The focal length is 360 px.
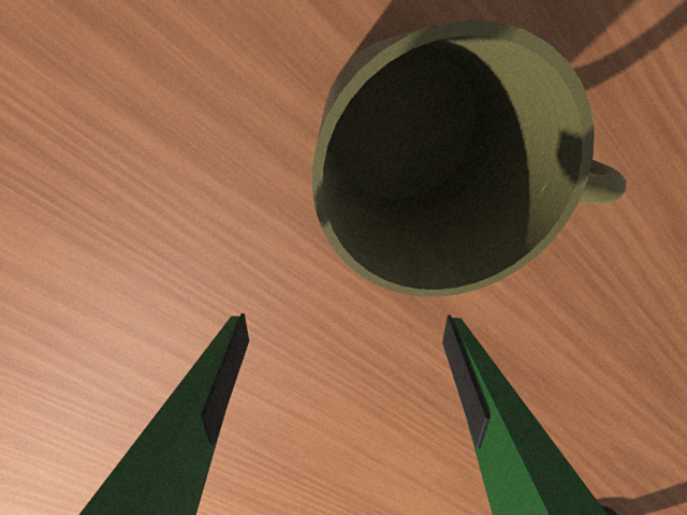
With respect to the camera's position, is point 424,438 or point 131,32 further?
point 424,438

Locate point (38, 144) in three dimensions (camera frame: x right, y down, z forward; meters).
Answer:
(-0.157, -0.058, 0.184)

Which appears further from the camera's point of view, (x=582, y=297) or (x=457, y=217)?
(x=582, y=297)

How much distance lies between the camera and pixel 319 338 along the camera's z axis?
252 millimetres

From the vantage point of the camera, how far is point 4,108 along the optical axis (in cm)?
17.5

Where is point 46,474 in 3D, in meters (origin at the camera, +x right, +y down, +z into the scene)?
(-0.272, 0.199, 0.329)

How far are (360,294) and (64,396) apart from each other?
0.245 metres

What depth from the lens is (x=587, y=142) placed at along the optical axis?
98 millimetres

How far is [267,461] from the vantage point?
1.065 feet

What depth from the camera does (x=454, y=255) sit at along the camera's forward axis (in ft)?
0.449

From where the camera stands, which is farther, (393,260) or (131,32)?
(131,32)

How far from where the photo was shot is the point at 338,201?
14.1 cm

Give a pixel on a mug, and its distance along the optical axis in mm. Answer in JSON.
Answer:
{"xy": [454, 157], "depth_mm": 187}

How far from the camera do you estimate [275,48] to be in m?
0.165

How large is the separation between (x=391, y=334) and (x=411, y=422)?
0.328ft

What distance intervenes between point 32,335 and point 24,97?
0.530 feet

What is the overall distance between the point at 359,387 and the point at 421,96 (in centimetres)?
20.9

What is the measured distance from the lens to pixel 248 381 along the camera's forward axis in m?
0.273
